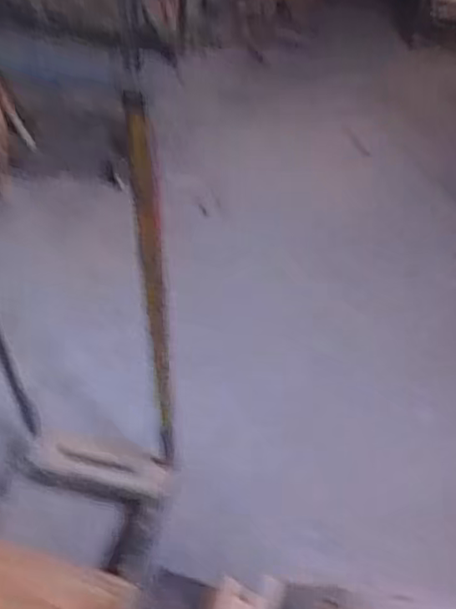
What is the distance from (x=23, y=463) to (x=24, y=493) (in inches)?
3.79

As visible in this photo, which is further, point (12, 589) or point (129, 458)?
point (129, 458)

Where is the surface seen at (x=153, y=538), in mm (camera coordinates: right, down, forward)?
(-214, 672, 1665)

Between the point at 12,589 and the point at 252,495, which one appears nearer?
the point at 12,589

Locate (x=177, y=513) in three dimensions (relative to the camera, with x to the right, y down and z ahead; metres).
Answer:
(-0.150, 0.625, 1.741)

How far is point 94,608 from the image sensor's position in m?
1.258

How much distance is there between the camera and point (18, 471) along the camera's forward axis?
5.918 feet

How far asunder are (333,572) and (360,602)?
0.600m

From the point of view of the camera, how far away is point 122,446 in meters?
2.139

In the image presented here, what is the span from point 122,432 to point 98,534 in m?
0.408

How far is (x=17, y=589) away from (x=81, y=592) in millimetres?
135

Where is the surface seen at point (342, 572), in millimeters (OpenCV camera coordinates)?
(368, 863, 1819)

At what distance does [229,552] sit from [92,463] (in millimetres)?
495

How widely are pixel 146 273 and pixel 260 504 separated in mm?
938

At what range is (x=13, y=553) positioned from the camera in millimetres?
1446

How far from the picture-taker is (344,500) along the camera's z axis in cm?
214.9

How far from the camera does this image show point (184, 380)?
6.925 ft

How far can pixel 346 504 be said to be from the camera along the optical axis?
2.158 meters

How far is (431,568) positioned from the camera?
2083 mm

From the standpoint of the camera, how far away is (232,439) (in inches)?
81.52
